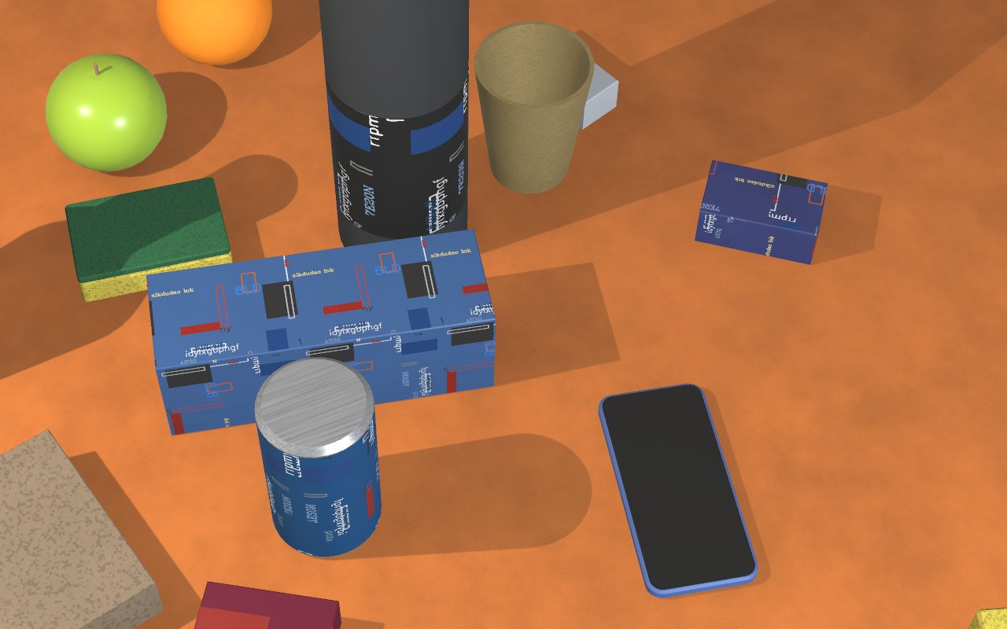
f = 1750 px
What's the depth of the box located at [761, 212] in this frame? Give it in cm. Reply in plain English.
It's about 116.9 centimeters away.

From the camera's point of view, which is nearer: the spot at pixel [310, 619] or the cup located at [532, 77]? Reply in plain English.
It looks like the spot at pixel [310, 619] is nearer.

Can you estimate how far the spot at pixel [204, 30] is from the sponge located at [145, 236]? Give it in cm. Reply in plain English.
I get 16.8 centimeters.

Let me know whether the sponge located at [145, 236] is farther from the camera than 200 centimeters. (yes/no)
No.

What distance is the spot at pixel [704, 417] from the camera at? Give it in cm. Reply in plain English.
Somewhere near 110.2 centimeters.

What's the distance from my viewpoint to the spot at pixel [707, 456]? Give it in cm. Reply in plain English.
The depth is 108.5 centimeters.

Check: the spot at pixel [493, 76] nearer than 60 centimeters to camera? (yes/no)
No.

